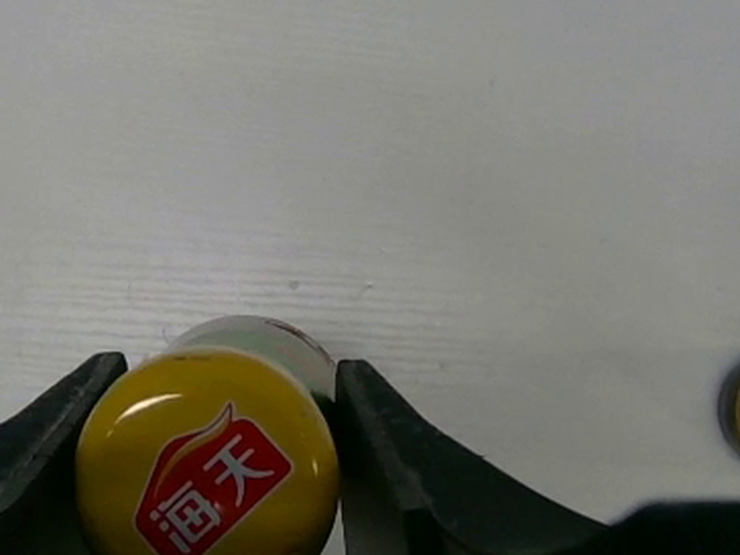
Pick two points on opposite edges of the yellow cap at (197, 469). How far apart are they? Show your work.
Actual span ≈ 3.3 cm
Edge pixels: (76, 475), (338, 464)
Span in the image = √((338 − 76)² + (475 − 464)²) = 262 px
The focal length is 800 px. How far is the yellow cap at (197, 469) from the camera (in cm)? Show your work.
Distance from the camera = focal length × actual span / span in the image = 800 × 3.3 / 262 = 10.1 cm
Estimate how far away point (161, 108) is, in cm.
29.3
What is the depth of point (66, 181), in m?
0.29
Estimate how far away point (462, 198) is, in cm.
28.6
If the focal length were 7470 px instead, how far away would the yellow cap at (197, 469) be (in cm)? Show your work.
Distance from the camera = focal length × actual span / span in the image = 7470 × 3.3 / 262 = 94.1 cm
